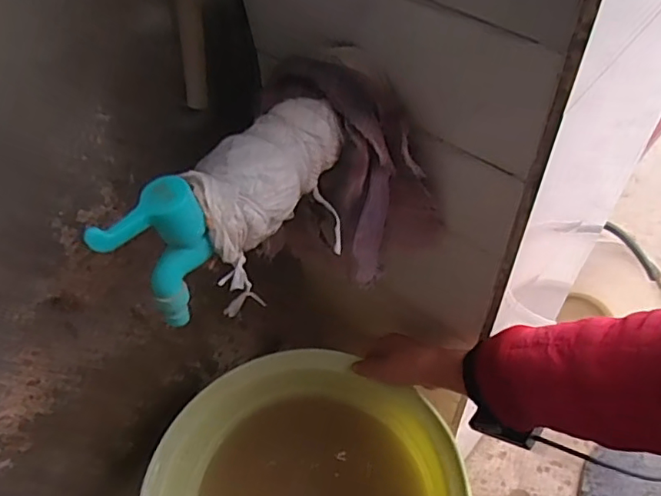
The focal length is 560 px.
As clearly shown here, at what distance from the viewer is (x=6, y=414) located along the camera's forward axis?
1.682ft

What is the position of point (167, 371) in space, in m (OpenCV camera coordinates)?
(-0.195, 0.150, 0.671)

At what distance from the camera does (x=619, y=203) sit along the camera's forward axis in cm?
156.1

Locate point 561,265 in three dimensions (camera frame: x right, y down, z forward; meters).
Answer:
(0.544, 0.044, 1.297)

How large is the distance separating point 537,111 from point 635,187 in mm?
1443

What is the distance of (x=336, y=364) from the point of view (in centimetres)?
66.1

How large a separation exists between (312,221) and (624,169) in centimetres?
145.8

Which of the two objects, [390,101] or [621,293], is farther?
[621,293]

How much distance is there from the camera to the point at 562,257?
4.223ft

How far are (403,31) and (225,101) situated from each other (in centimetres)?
18.7

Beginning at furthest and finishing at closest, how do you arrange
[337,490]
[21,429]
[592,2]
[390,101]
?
[337,490], [21,429], [390,101], [592,2]

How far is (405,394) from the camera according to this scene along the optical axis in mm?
624

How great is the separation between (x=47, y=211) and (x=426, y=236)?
30.3 centimetres

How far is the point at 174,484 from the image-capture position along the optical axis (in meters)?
0.600

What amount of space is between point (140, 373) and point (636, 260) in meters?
1.025

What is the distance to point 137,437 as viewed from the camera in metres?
0.686

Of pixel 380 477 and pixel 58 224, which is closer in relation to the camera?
pixel 58 224

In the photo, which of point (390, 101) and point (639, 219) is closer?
point (390, 101)

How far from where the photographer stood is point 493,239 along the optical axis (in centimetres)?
46.0

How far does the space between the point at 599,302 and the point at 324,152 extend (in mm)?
1134

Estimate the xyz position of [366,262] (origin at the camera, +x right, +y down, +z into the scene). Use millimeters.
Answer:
(32, 14, 486)

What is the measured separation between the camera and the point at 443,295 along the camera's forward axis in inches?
22.25

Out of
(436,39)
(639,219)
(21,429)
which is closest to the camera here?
(436,39)
